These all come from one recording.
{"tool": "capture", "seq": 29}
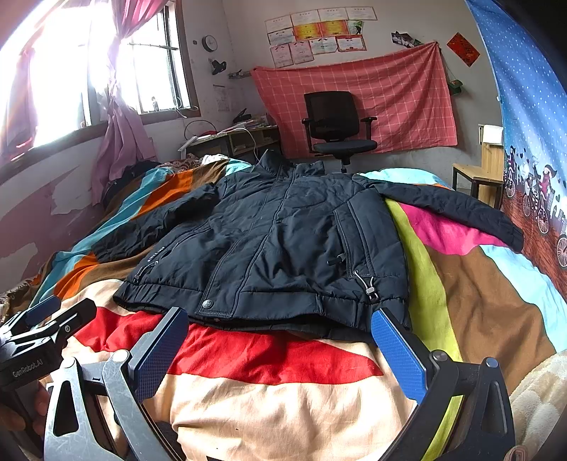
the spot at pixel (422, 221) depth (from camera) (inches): 15
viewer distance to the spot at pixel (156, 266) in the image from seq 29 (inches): 13
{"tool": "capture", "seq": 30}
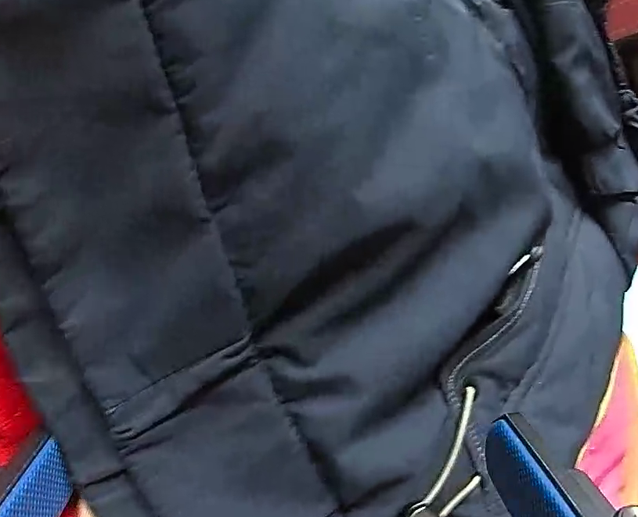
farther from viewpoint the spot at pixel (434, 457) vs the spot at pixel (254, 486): spot at pixel (434, 457)
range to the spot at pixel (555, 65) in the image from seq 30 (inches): 11
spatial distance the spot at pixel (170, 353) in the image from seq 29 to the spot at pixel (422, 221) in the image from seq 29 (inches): 18
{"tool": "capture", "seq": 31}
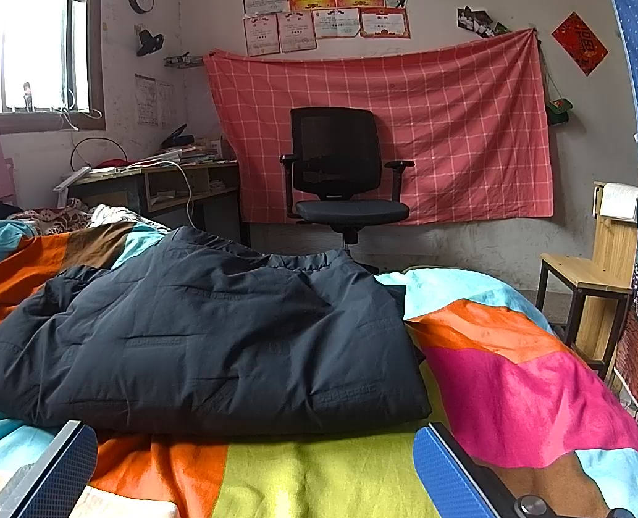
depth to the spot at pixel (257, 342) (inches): 13
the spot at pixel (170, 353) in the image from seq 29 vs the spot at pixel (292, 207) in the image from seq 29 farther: spot at pixel (292, 207) in the image from seq 29
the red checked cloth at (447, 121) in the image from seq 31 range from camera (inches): 75
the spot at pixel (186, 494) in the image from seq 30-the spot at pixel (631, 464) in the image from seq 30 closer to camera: spot at pixel (186, 494) in the image from seq 30
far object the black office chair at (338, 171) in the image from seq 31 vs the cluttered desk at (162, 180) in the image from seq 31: black office chair
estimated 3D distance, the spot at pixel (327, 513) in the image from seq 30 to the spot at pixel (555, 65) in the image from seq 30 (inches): 12
